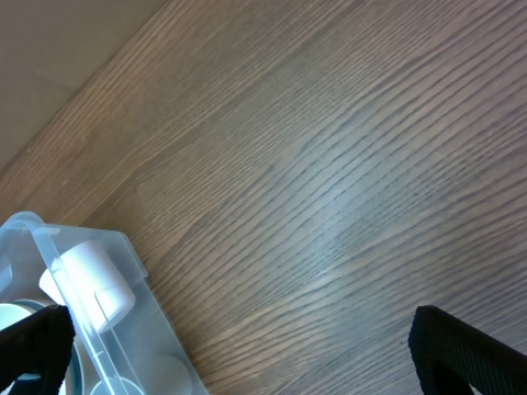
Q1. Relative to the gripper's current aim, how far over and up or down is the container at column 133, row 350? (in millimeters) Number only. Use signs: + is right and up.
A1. (-103, -215)

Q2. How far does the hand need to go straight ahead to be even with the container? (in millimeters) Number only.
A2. 185

